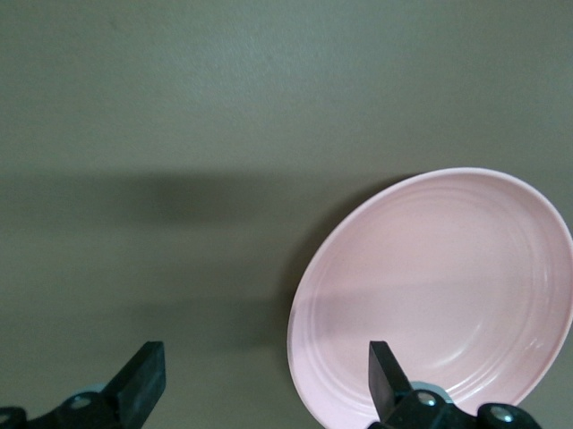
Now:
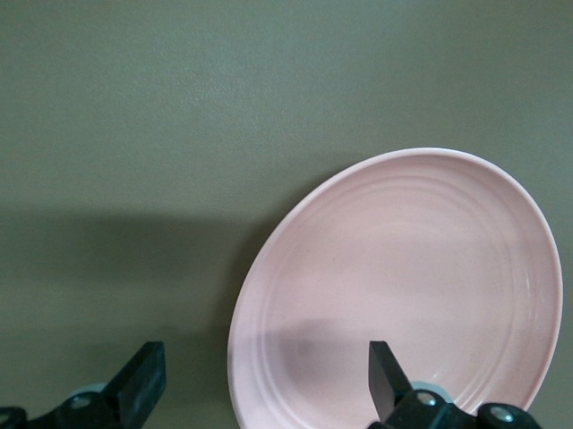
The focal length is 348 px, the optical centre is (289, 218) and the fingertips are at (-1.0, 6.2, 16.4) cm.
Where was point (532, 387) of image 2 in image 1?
[542, 367]
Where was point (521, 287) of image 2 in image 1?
[539, 280]
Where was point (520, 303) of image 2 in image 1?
[538, 292]
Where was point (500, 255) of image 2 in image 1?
[523, 253]
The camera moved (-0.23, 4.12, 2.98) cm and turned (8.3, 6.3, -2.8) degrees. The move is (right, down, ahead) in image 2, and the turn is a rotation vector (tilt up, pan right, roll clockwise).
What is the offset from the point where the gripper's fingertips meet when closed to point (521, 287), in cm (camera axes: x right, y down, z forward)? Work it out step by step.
Match in image 1: (539, 280)
Lens distortion: small
Without the rotation = (539, 280) rotated by (-8.3, -6.3, 2.8) degrees = (489, 339)
Shift in y = 339 - 287 = 52 px
Pixels from centre = 339 - 218 = 121 px
Depth = (focal length · move down - pixels from centre · move ahead) / shift = (348 · 4.12 - 121 · 2.98) / 52 = (1433.76 - 360.58) / 52 = 1073.18 / 52 = 20.6 cm
Right of the camera ≈ 13.9 cm
Down from the camera ≈ 4.1 cm
Offset = (right, down, depth) - fingertips = (13.9, 4.1, 20.6) - (-1.0, 6.2, 16.4) = (14.9, -2.1, 4.2) cm
Between the fingers? no
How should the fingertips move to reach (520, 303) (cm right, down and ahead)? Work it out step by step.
Match in image 1: (538, 292)
Lens distortion: small
Without the rotation = (538, 292) rotated by (-8.3, -6.3, 2.8) degrees = (488, 351)
Shift in y = 351 - 303 = 48 px
Pixels from centre = 351 - 218 = 133 px
Depth = (focal length · move down - pixels from centre · move ahead) / shift = (348 · 4.12 - 133 · 2.98) / 48 = (1433.76 - 396.34) / 48 = 1037.42 / 48 = 21.6 cm
Right of the camera ≈ 14.6 cm
Down from the camera ≈ 5.3 cm
Offset = (right, down, depth) - fingertips = (14.6, 5.3, 21.6) - (-1.0, 6.2, 16.4) = (15.6, -0.9, 5.2) cm
Between the fingers? no
